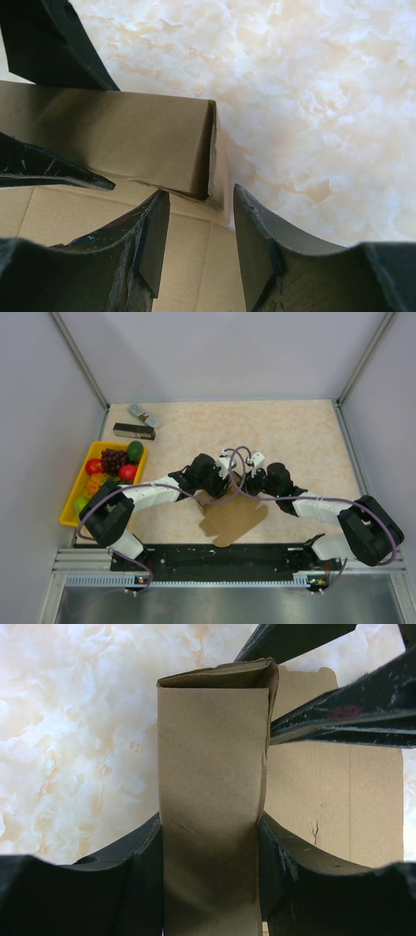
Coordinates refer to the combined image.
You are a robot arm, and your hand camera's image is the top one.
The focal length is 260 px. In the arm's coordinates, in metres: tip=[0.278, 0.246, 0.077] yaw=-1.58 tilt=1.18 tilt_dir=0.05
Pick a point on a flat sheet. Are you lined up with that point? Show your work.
Flat sheet: pixel (189, 260)
Going straight down, the gripper lands at: (201, 192)
Error right in the picture: about -0.021 m
Error up in the picture: about -0.042 m
Picture right, in the arm's axes = (cos(yaw), sin(yaw)) = (cos(-1.58), sin(-1.58)) = (-0.009, -1.000)
Picture up, in the arm's axes = (-sin(yaw), cos(yaw)) = (1.000, -0.009)
Move = error right * picture right + error up * picture up = -0.021 * (-0.009, -1.000) + (-0.042) * (1.000, -0.009) = (-0.042, 0.021) m
Goal = tip + move = (0.278, 0.246) + (-0.042, 0.021) = (0.236, 0.267) m
Distance to move = sqrt((-0.042)^2 + 0.021^2) = 0.047 m
Lined up (within 0.02 m)? 0.047 >= 0.02, so no
